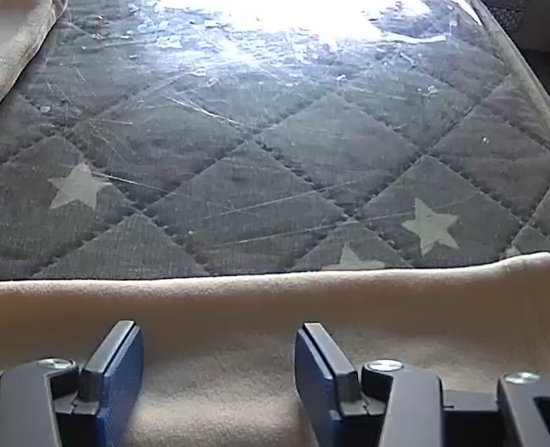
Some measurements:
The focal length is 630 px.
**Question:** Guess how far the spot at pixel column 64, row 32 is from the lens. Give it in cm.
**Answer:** 28.4 centimetres.

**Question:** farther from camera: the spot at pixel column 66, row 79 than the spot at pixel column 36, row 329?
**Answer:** Yes.

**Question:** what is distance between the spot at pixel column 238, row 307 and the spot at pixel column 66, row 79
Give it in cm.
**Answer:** 14.1 centimetres.

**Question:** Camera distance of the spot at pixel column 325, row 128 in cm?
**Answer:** 25.9 centimetres.

